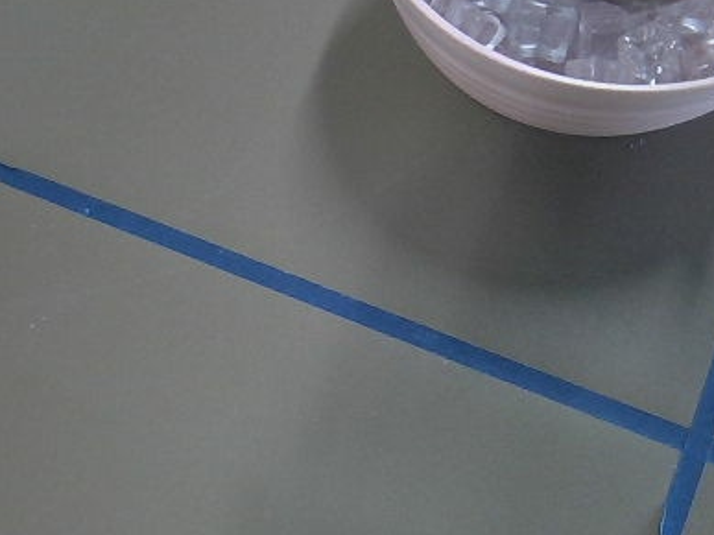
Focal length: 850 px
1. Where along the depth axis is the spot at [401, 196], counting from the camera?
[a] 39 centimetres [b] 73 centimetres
a
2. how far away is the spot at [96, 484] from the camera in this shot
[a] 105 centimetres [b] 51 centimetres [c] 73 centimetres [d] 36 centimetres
d
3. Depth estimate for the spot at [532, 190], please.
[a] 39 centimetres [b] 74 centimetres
a
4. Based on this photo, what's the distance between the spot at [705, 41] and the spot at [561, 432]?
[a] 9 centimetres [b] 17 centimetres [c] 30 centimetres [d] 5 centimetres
b
